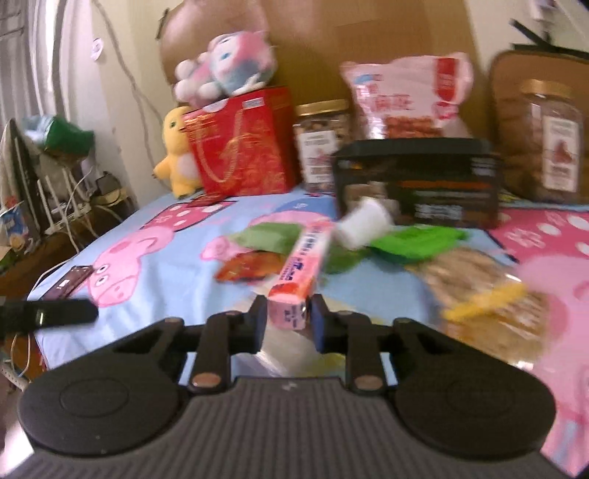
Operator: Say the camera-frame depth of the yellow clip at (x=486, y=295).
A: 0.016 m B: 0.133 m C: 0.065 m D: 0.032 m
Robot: B
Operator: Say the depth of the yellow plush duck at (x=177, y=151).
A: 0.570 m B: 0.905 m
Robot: A
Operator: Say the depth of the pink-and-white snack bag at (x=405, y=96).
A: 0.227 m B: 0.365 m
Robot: B
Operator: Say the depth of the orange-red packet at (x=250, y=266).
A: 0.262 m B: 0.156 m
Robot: A
